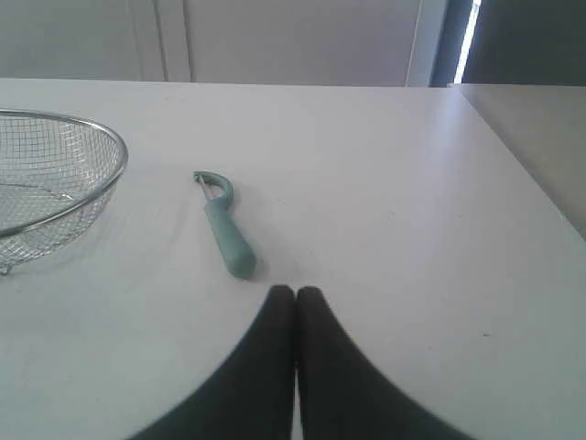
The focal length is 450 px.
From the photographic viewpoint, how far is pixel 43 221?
314 millimetres

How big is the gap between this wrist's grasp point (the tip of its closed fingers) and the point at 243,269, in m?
0.234

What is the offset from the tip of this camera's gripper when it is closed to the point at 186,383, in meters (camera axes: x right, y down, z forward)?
(-0.064, 0.079, 0.156)

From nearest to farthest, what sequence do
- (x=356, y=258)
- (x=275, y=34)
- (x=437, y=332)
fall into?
1. (x=437, y=332)
2. (x=356, y=258)
3. (x=275, y=34)

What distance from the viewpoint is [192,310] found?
32.4 cm

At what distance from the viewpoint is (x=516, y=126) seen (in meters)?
0.619

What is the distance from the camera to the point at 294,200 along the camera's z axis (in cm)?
44.8

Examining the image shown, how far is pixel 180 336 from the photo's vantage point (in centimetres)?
30.5

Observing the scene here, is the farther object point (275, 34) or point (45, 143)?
point (275, 34)

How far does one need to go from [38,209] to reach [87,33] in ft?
1.783

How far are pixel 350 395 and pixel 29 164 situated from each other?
0.485 metres

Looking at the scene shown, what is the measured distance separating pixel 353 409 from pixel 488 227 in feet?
1.293

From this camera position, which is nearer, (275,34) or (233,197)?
(233,197)

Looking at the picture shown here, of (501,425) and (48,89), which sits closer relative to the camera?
(501,425)

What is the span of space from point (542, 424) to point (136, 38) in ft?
2.761

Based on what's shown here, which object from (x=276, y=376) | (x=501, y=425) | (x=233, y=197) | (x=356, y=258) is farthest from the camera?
(x=233, y=197)

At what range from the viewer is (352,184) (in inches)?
18.80

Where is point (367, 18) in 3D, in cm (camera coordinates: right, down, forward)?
(13.8, -33.3, 83.4)

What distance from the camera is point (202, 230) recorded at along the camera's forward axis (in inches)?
15.80

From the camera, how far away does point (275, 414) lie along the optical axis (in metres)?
0.066

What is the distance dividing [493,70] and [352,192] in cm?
54.4

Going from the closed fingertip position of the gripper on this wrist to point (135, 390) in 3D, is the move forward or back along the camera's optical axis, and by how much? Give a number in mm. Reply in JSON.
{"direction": "forward", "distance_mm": 151}

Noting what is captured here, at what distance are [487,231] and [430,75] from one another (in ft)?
1.820

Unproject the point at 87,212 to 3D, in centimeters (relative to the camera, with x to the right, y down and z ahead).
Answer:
(-15.9, 0.9, 35.2)

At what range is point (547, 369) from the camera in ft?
0.963

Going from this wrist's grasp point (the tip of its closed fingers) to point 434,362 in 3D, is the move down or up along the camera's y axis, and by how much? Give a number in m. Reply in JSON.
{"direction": "down", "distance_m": 0.073}

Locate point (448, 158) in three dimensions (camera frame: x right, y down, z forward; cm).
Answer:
(18.3, -5.0, 53.4)
